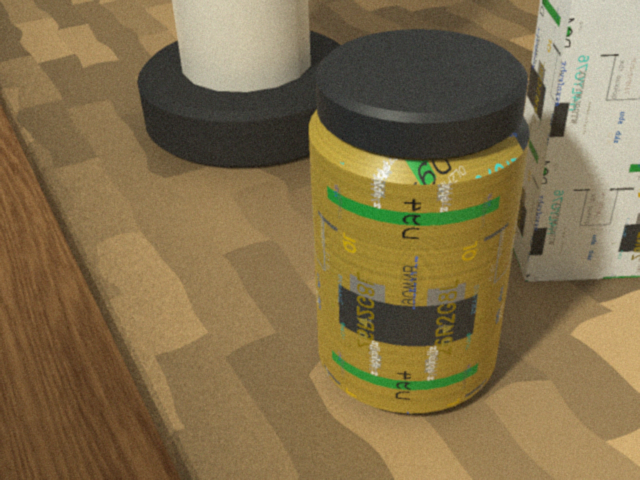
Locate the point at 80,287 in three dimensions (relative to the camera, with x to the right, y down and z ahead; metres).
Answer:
(-0.415, 0.082, 1.337)

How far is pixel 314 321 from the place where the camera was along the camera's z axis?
0.324 m

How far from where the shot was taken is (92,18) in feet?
2.017

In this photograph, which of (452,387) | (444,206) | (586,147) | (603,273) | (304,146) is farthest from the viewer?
(304,146)

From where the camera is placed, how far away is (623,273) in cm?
33.7

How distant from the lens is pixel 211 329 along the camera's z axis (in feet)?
1.055

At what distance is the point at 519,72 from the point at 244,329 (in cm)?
15.6

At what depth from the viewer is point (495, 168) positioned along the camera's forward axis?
0.222 meters

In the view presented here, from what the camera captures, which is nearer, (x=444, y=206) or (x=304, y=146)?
(x=444, y=206)

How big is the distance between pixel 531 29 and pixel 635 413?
0.365 metres

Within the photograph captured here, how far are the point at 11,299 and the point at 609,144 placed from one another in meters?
1.211

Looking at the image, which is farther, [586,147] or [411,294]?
[586,147]

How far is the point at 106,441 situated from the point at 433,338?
91.4 centimetres

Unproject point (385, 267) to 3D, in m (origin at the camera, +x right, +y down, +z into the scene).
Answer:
(0.020, 0.008, 0.238)

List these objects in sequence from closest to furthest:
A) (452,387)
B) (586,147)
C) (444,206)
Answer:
(444,206) → (452,387) → (586,147)

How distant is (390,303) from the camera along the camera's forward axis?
24.6cm

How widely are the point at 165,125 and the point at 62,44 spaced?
0.669 ft

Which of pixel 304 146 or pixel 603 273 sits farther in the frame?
pixel 304 146

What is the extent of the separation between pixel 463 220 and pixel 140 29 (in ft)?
1.434

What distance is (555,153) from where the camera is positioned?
300 millimetres

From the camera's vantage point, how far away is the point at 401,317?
0.814 feet

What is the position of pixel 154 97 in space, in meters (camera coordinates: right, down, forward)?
(-0.091, -0.078, 0.422)

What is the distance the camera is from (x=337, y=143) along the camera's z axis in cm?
22.9
